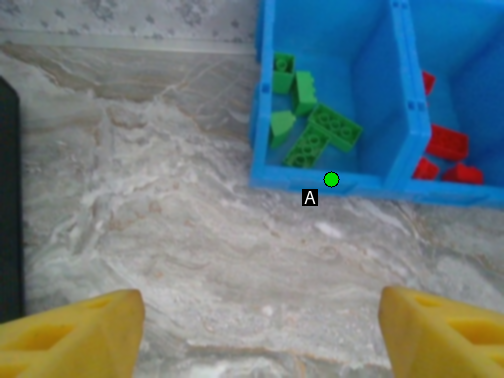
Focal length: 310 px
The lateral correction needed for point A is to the right.
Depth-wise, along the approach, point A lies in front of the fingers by 229 millimetres.
